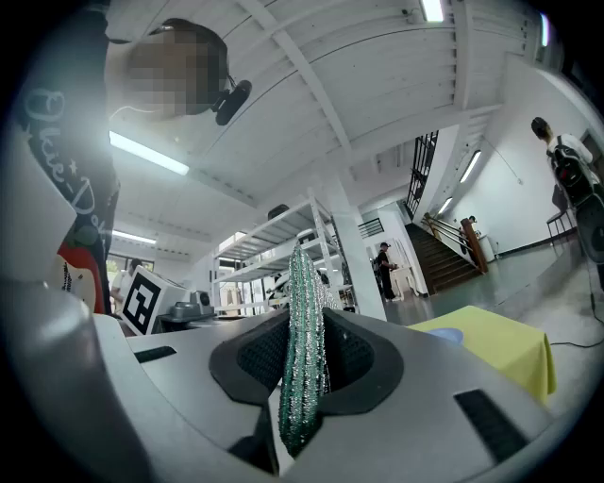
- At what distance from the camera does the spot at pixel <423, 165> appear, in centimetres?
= 329.2
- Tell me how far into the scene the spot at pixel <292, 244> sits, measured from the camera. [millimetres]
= 2052
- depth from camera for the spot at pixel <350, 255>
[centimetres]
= 149.1
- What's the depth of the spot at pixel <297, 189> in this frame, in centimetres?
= 219.6
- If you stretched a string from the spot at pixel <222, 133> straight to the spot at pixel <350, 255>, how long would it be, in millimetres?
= 2117
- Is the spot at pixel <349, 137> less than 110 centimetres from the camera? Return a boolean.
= false
